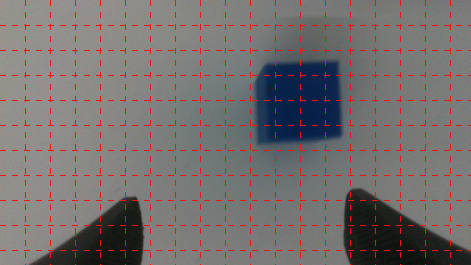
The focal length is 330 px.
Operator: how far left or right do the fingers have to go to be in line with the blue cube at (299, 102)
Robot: Right: 3.8 cm.
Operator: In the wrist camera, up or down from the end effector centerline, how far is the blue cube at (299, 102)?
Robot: Up: 0.8 cm.
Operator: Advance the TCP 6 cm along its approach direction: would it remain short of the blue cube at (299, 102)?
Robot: Yes.
